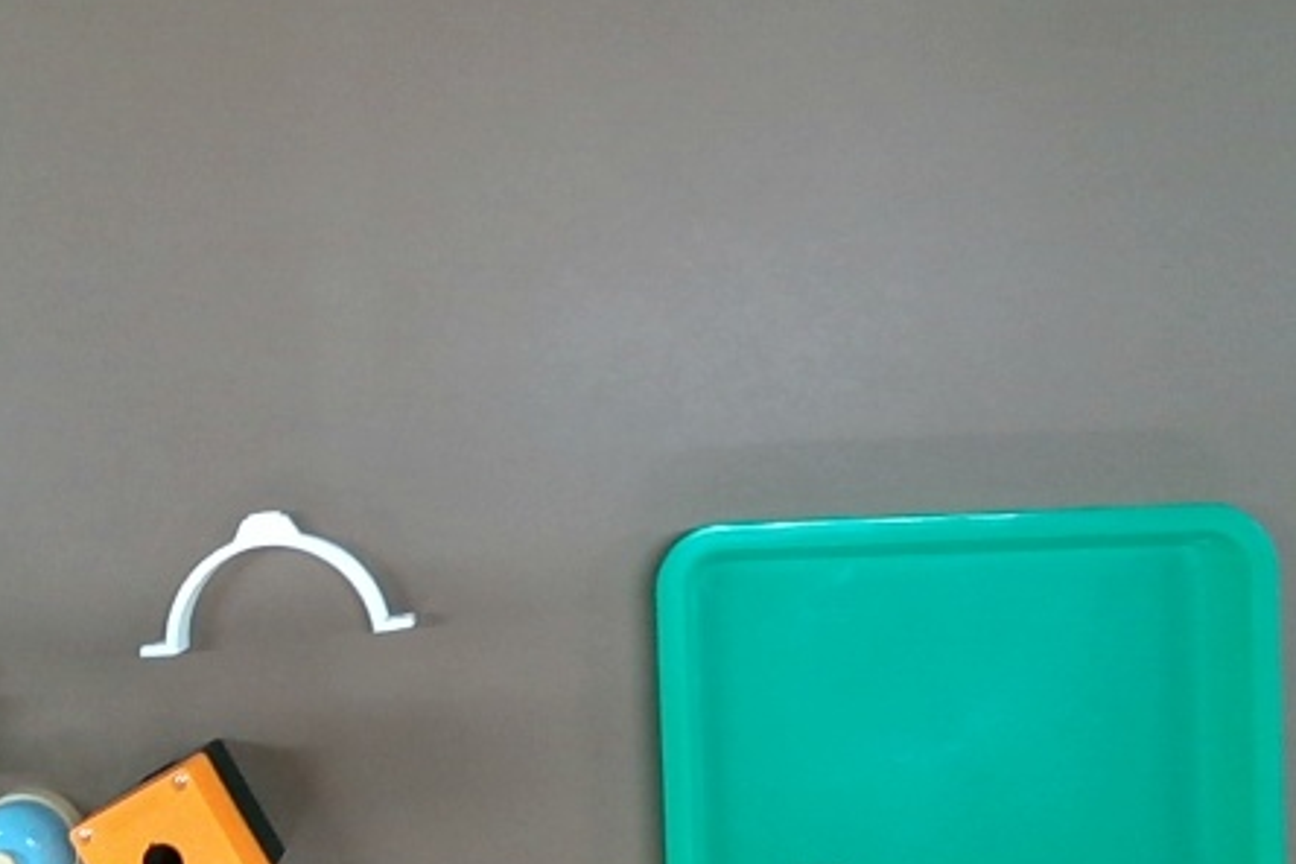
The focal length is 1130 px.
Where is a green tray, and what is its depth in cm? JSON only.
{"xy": [999, 713], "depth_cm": 62.8}
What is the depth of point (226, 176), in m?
0.629
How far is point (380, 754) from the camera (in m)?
0.638
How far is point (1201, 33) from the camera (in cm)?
61.6
